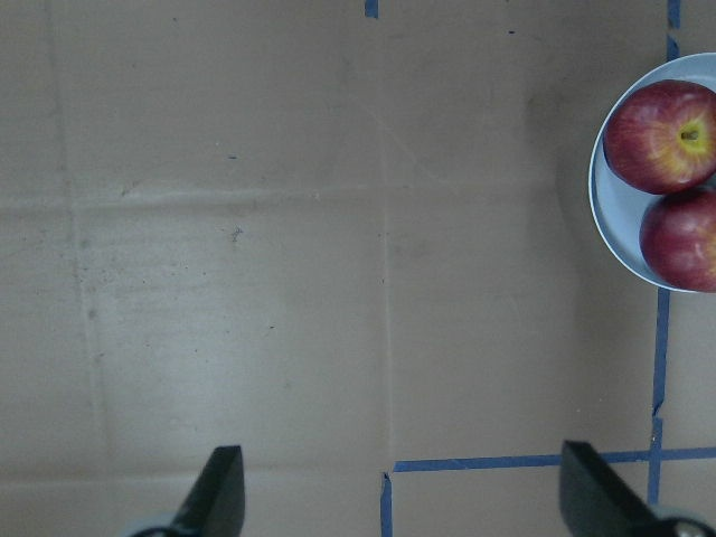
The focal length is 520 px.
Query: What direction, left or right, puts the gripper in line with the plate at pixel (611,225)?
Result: right
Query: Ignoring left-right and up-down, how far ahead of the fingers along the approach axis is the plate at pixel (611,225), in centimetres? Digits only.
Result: 25.9
